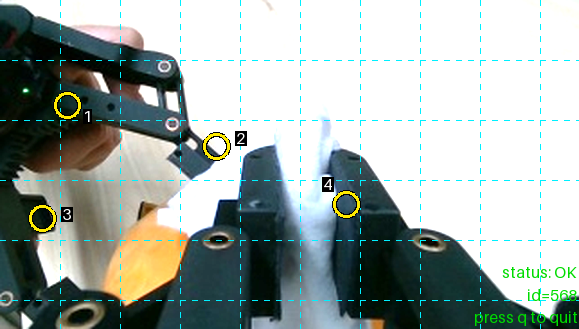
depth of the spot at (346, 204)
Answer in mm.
82
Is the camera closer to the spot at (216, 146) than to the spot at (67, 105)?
no
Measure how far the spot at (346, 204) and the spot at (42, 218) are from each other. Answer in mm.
144
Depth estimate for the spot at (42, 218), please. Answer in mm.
162
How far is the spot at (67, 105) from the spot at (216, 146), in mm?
145
